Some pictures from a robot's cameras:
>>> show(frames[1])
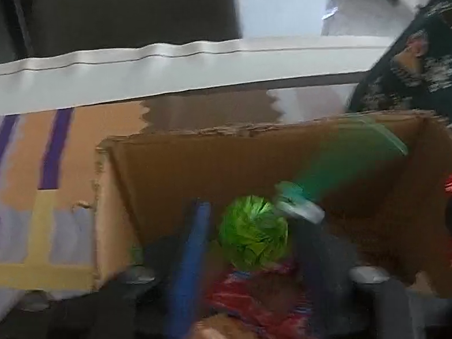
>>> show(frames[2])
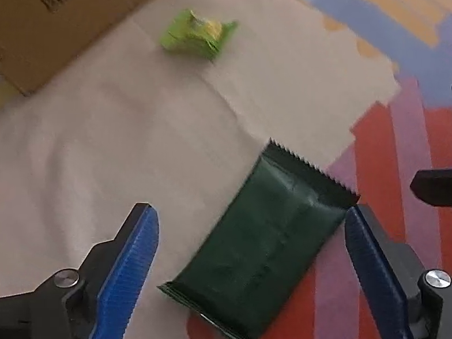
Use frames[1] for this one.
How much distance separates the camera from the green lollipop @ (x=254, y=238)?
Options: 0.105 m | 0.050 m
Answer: 0.105 m
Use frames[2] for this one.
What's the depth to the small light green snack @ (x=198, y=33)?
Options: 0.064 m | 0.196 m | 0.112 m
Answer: 0.196 m
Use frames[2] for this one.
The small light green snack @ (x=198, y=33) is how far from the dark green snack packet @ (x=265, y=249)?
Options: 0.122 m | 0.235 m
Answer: 0.122 m
